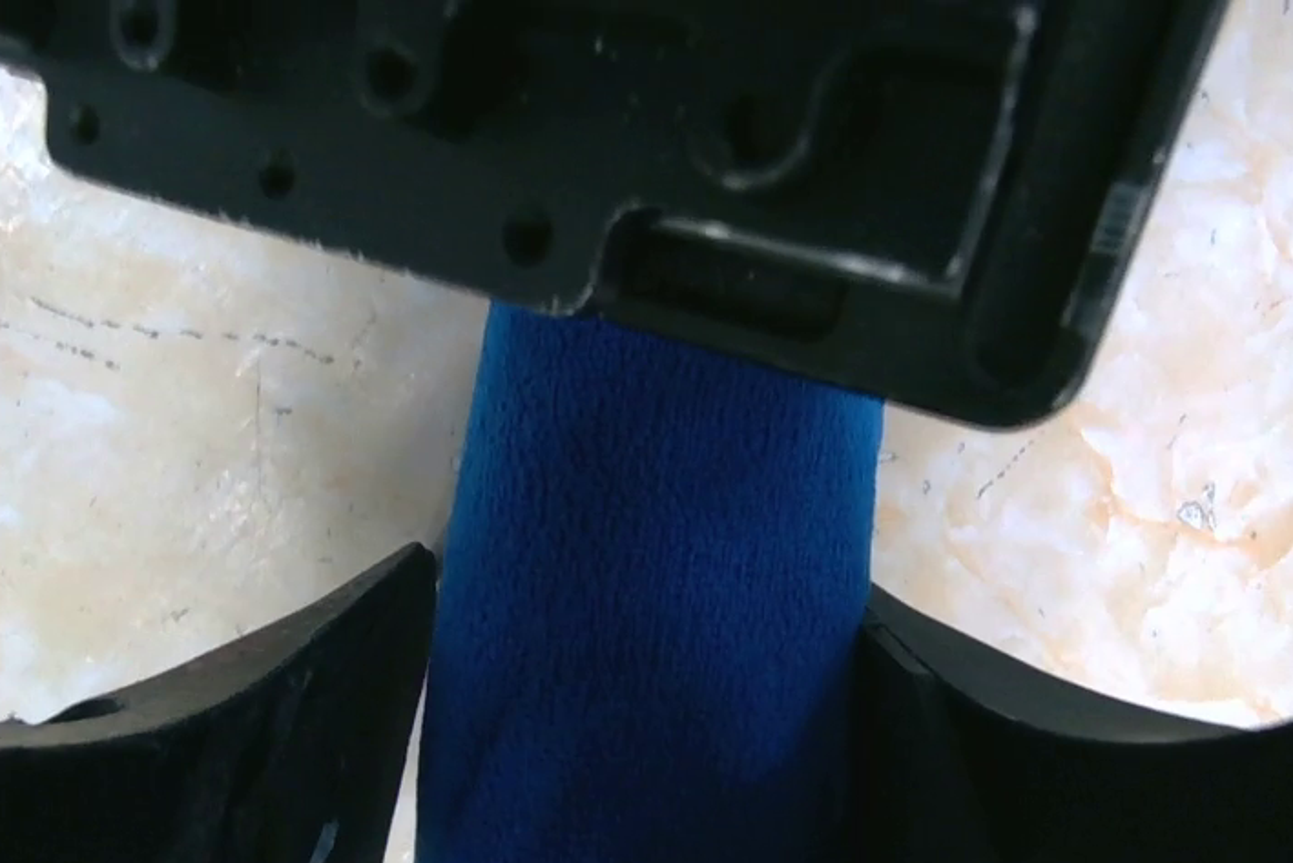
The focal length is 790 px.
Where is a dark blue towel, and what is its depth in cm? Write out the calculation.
Location: (657, 582)
Opposite edges: (442, 589), (853, 635)
Size in pixels = √((853 − 442)² + (635 − 589)²) = 414 px
Actual size ≈ 5.3 cm
Depth = focal length × actual size / size in pixels = 790 × 5.3 / 414 = 10.1 cm
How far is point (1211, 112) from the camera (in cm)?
17.4
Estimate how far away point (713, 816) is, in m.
0.094
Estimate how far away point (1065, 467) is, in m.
0.179
